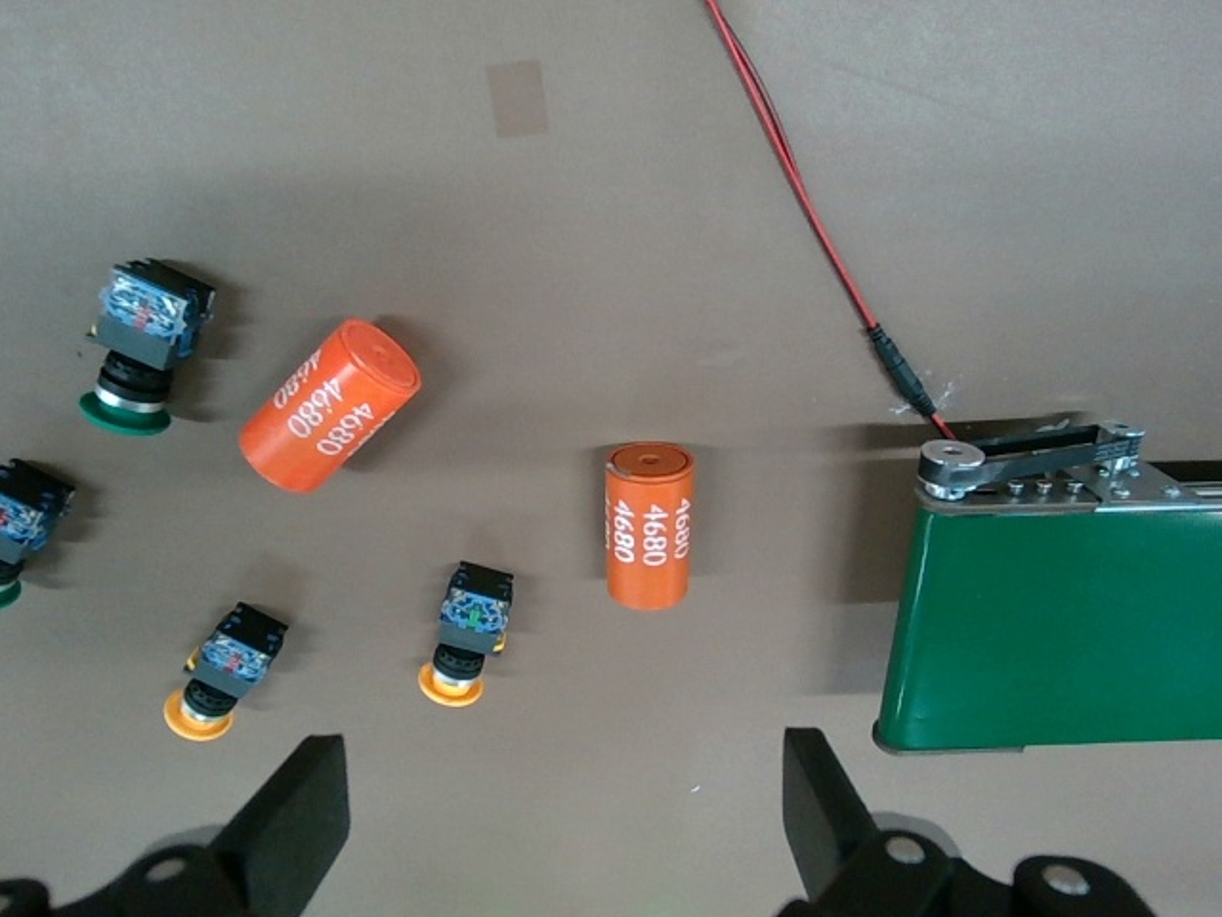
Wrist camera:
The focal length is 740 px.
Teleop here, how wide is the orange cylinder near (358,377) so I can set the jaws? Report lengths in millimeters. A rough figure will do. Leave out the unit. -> 43
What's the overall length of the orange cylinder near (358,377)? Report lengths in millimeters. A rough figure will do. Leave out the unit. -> 90
